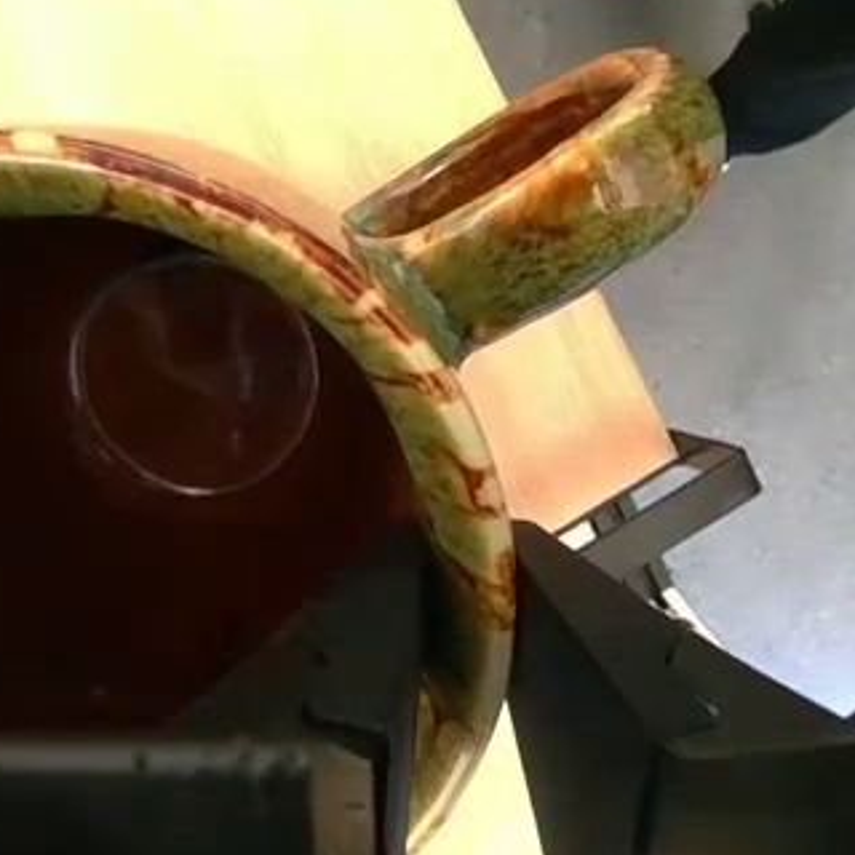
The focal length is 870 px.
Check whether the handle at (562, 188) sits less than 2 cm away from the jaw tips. no
